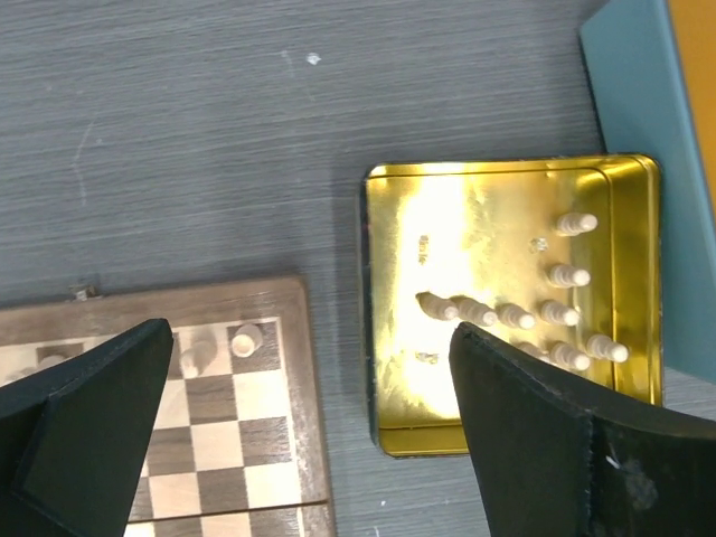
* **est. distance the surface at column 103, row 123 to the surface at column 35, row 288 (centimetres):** 12.1
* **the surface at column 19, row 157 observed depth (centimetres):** 30.6
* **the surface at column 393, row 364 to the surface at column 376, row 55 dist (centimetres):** 20.7
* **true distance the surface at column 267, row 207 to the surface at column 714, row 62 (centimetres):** 24.7
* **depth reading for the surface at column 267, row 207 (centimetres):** 32.2
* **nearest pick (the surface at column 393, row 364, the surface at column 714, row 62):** surface at column 714, row 62
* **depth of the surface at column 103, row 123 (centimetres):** 31.1
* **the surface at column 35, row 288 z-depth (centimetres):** 30.9
